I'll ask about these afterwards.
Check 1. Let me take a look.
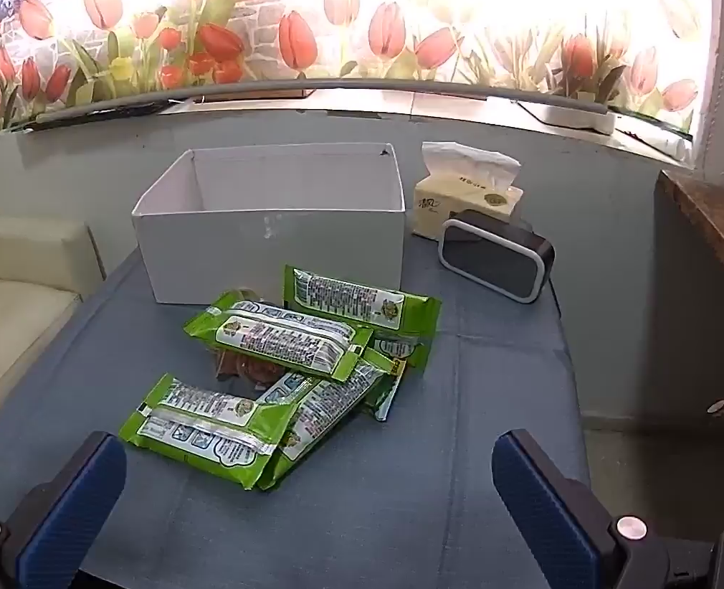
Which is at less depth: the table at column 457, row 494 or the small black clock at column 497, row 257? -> The table.
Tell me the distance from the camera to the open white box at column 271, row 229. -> 43.0 cm.
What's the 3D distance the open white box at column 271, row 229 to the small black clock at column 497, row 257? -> 25.9 cm.
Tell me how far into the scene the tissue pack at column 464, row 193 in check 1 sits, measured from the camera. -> 55.8 cm.
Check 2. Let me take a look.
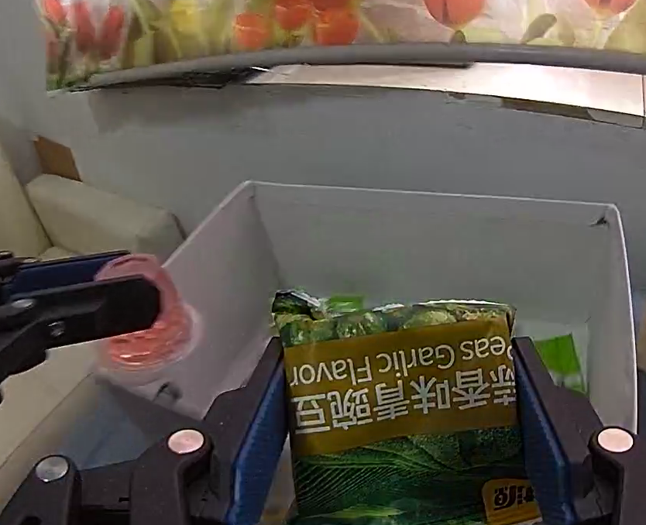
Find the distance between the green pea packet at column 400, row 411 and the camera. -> 10.3 cm.
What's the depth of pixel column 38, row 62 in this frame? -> 92.8 cm.
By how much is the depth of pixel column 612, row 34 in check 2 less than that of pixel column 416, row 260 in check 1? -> 25.2 cm.
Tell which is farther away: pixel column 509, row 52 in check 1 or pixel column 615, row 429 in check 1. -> Pixel column 615, row 429 in check 1.
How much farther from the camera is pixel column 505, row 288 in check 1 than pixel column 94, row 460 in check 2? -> 16.6 cm.
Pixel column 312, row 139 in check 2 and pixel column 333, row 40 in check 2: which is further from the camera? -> Pixel column 312, row 139 in check 2.
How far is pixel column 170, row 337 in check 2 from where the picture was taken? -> 16.5 cm.
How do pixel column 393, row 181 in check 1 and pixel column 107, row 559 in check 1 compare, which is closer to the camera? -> Pixel column 107, row 559 in check 1.
